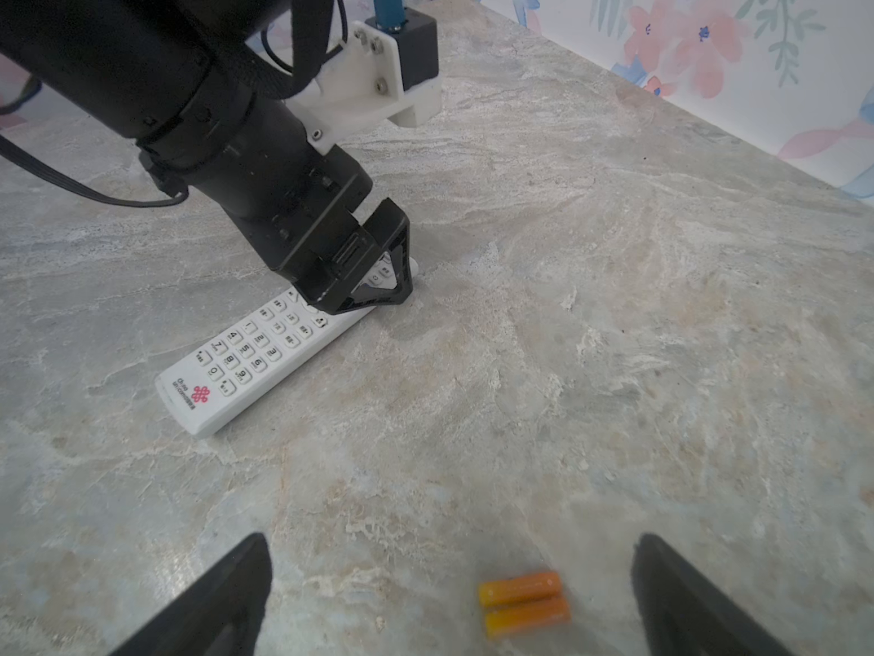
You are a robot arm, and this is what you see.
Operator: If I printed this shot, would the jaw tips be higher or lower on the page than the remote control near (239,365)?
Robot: lower
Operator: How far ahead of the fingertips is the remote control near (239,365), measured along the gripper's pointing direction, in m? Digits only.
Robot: 0.148
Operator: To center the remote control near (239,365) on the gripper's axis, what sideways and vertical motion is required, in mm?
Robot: left by 133, then down by 35
